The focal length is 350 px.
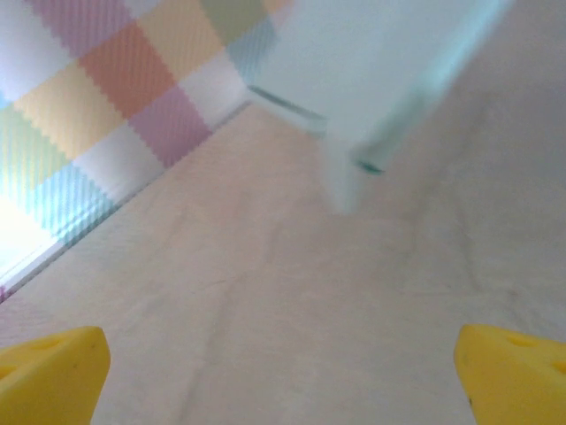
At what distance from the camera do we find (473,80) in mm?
328

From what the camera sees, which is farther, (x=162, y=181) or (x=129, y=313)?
(x=162, y=181)

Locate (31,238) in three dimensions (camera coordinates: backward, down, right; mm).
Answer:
(-451, 33, -323)

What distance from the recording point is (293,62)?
0.179 meters

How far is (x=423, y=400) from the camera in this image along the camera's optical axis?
0.552 feet

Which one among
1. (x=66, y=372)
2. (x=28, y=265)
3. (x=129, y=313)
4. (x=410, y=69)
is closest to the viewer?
(x=66, y=372)

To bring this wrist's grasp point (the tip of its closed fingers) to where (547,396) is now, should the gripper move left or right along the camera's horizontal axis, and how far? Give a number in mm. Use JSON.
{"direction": "right", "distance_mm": 49}

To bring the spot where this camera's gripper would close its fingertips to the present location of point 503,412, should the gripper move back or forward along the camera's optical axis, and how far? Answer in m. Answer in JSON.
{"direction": "back", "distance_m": 0.018}

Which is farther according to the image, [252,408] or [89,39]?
[89,39]

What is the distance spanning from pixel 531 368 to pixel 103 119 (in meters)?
0.496

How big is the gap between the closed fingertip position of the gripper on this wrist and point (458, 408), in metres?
0.121

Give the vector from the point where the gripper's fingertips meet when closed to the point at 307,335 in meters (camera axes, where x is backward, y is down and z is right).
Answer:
(-0.127, 0.042, 0.018)

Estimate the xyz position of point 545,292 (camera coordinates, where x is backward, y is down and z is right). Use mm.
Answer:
(-177, 41, 138)

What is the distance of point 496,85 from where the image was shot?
0.308 m

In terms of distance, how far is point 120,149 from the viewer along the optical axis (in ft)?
1.548

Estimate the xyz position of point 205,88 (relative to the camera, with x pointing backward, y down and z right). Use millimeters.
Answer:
(-506, -183, -106)

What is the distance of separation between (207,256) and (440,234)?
19.6cm

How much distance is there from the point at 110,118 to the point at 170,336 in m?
0.317

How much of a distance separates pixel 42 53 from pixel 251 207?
0.307m

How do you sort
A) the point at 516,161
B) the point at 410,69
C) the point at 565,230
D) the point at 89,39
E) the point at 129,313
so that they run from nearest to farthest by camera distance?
the point at 410,69 < the point at 565,230 < the point at 516,161 < the point at 129,313 < the point at 89,39

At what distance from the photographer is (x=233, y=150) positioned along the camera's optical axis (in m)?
0.444

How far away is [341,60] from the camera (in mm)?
152

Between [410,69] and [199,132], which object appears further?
[199,132]

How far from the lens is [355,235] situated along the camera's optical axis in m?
0.259

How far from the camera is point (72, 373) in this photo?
79mm

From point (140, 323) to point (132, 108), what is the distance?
299 millimetres

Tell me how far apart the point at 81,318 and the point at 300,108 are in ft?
1.011
